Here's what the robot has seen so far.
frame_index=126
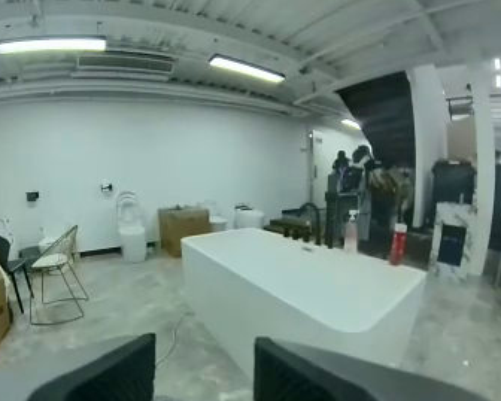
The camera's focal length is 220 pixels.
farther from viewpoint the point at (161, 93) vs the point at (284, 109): The point at (284, 109)
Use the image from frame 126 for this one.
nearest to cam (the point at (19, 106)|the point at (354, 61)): The point at (19, 106)
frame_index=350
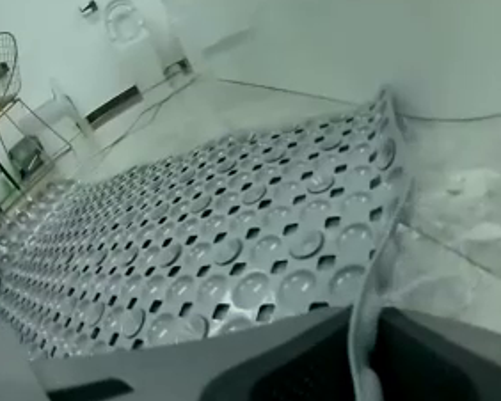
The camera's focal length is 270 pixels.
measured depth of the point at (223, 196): 0.19 metres
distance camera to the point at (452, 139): 0.16 metres
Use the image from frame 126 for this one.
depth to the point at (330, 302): 0.76 metres
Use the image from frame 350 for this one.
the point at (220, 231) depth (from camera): 0.17 metres
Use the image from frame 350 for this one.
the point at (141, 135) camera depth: 0.72 metres
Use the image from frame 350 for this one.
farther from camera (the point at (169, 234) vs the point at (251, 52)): The point at (251, 52)
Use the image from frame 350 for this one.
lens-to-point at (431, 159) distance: 0.16 metres
